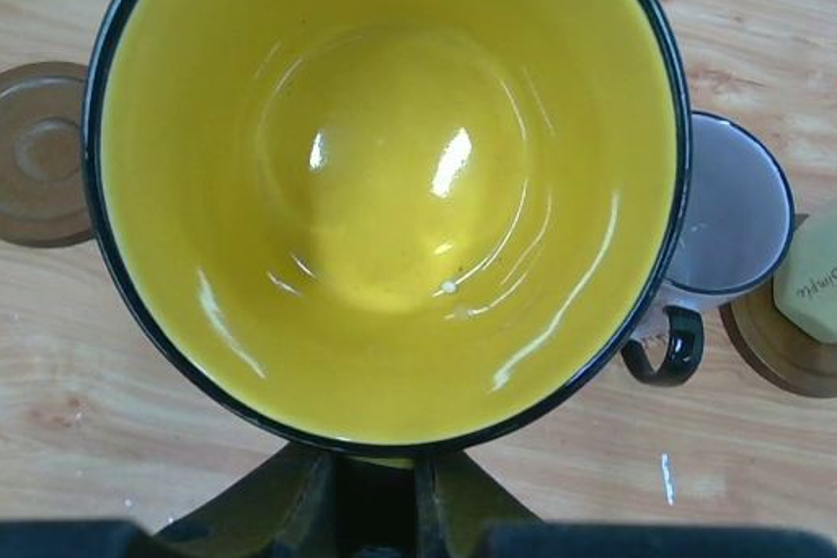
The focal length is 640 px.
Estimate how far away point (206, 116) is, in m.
0.110
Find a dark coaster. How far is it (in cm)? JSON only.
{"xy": [10, 144], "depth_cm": 34.2}
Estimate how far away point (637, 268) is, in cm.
10.1
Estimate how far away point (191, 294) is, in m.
0.106
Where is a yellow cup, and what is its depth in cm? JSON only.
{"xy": [387, 168], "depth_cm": 12.9}
